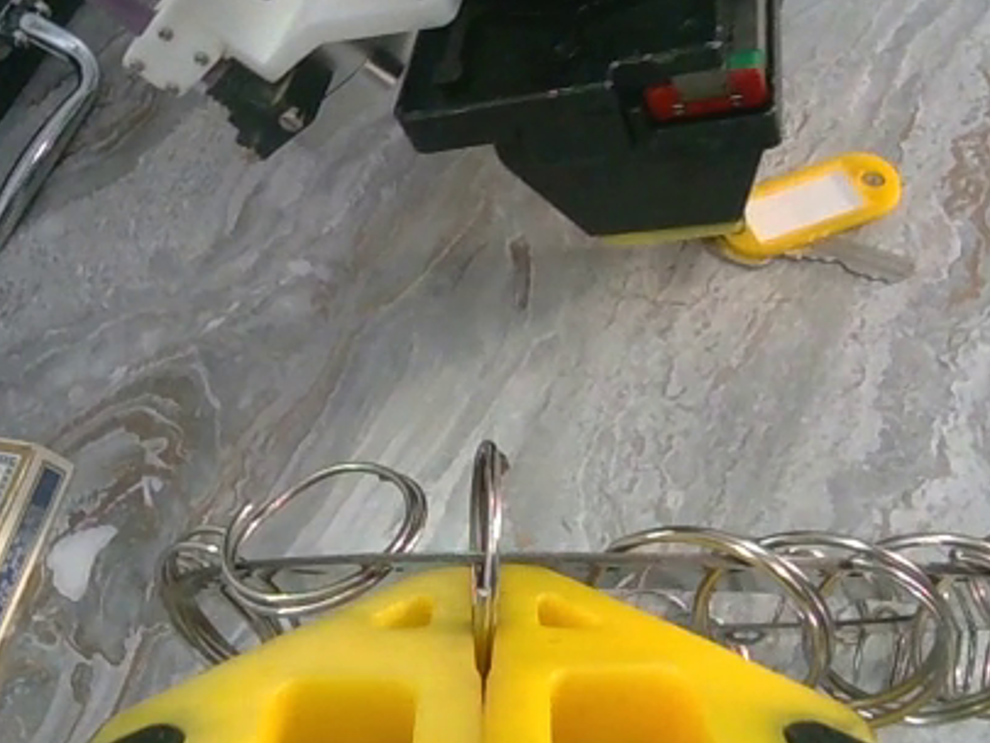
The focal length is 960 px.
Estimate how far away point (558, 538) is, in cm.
23.3
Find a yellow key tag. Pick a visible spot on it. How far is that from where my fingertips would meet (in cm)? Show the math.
Where the fingertips would meet: pixel (477, 626), depth ≈ 9.3 cm
Yellow key tag: pixel (812, 204), depth ≈ 25.1 cm
Ahead = object depth - fingertip depth = 25.1 - 9.3 = 15.8 cm
Right of the fingertips ≈ 9.0 cm
Down from the fingertips ≈ -5.1 cm
Straight-line distance = √(ahead² + right² + down²) = √(15.8² + 9.0² + (-5.1)²) = 18.9 cm
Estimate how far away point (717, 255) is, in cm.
26.0
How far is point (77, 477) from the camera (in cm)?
28.2
